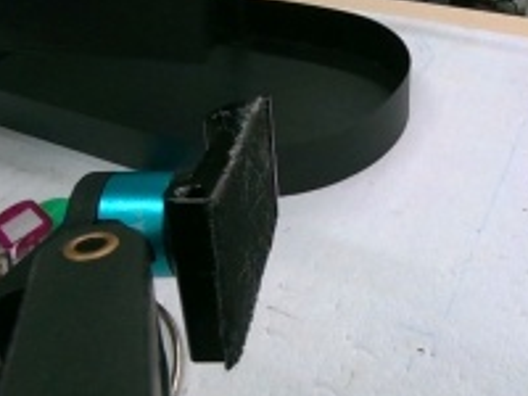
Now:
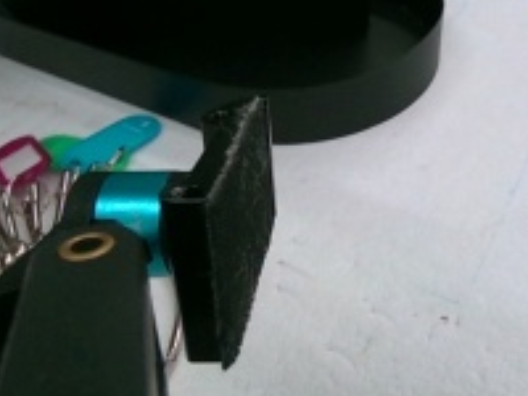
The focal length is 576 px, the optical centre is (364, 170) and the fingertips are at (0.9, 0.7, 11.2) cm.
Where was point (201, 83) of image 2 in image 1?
[189, 141]
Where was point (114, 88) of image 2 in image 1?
[108, 152]
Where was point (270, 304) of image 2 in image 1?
[261, 346]
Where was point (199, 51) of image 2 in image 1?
[185, 113]
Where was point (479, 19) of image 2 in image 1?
[445, 72]
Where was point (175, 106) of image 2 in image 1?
[166, 167]
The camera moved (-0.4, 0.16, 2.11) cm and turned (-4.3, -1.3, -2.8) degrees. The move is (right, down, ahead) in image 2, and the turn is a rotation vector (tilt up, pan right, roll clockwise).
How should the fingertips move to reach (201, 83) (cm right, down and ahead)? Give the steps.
Match in image 1: (189, 141)
Lens distortion: small
With the camera's turn undone = (189, 141) rotated by (4.3, 1.3, 2.8) degrees = (205, 90)
Parallax in y = 90 - 83 = 7 px, too small to triangulate
Estimated depth ~ 24.0 cm
Right of the camera = (x - centre x) * depth / focal length = (201 - 364) * 24.0 / 576 = -6.8 cm
Down from the camera = (y - centre y) * depth / focal length = (83 - 170) * 24.0 / 576 = -3.6 cm
Offset = (right, down, depth) - fingertips = (-6.8, -3.6, 24.0) - (0.9, 0.7, 11.2) = (-7.7, -4.3, 12.8) cm
Between the fingers? no
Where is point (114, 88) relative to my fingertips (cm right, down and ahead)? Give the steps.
Match in image 1: (108, 152)
Lens distortion: small
With the camera's turn undone = (108, 152) rotated by (4.3, 1.3, 2.8) degrees = (124, 97)
Parallax in x = 124 - 114 = 10 px
Pixels from centre = 124 - 364 = -240 px
Depth = (focal length * move right - pixels from centre * move ahead) / parallax = (576 * (-0.4) - (-240) * 2.11) / 10 = (-230.4 - (-506.4)) / 10 = 276 / 10 = 27.6 cm
Right of the camera = (x - centre x) * depth / focal length = (114 - 364) * 27.6 / 576 = -12.0 cm
Down from the camera = (y - centre y) * depth / focal length = (88 - 170) * 27.6 / 576 = -3.9 cm
Offset = (right, down, depth) - fingertips = (-12.0, -3.9, 27.6) - (0.9, 0.7, 11.2) = (-12.9, -4.6, 16.4) cm
Between the fingers? no
